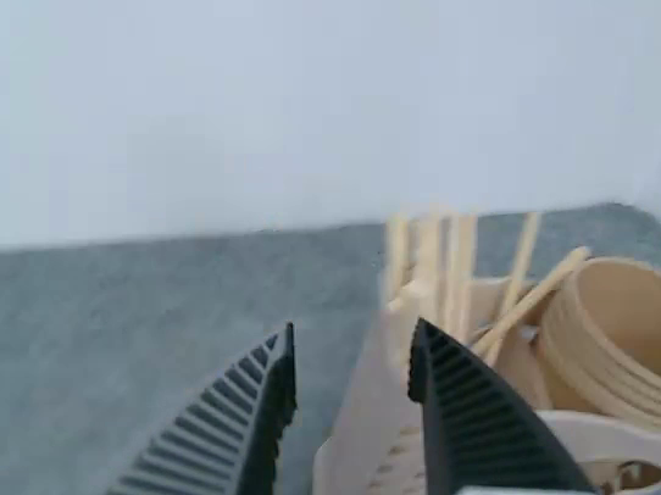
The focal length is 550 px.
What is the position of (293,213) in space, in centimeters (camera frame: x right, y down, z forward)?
(-3.4, -3.0, 50.0)

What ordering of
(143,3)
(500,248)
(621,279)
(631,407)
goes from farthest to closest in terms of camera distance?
1. (500,248)
2. (143,3)
3. (621,279)
4. (631,407)

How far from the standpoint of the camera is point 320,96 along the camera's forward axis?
433 mm

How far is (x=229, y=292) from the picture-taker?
435 mm

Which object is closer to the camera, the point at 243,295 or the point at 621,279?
the point at 621,279

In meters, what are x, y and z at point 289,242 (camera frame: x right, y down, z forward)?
(-0.037, -0.005, 0.498)

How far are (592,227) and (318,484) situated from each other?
18.39 inches

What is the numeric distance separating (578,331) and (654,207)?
576mm

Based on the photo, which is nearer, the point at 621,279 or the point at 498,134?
the point at 621,279

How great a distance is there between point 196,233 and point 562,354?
330mm

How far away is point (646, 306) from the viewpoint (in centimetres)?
24.5

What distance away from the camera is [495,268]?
531 mm

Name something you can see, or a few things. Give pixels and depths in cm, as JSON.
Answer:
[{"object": "basket", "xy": [378, 471], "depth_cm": 23.1}]

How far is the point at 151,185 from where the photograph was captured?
0.43 meters

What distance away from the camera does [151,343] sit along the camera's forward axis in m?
0.38

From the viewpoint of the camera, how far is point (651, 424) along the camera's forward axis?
20.7 centimetres

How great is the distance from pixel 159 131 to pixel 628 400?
1.104ft

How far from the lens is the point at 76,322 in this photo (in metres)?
0.38
